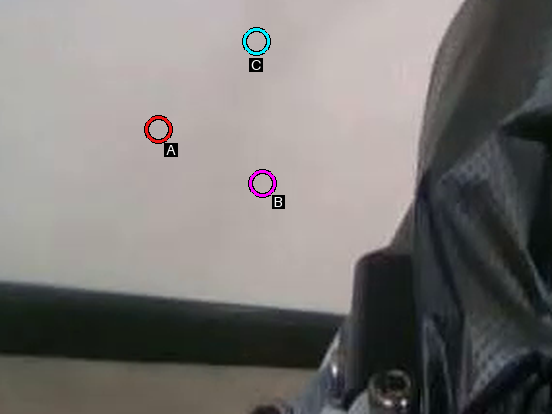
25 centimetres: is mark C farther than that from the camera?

yes

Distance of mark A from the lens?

about 39.6 centimetres

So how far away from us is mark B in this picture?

about 44.0 centimetres

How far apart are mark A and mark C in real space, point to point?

about 7.2 centimetres

